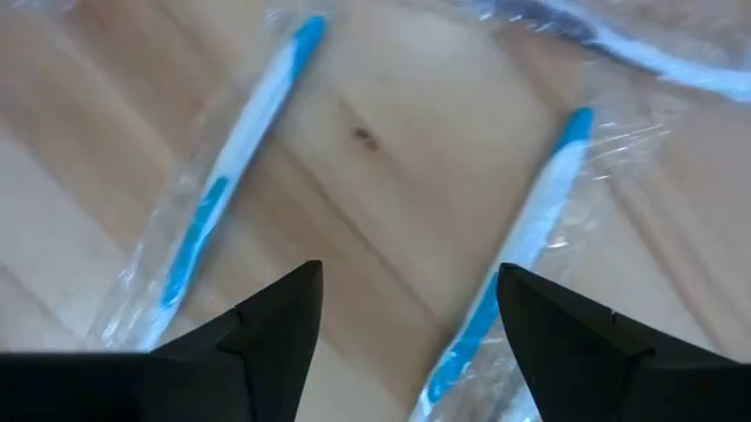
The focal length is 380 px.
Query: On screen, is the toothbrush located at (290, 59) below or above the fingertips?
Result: above
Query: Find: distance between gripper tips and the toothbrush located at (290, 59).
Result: 81 millimetres
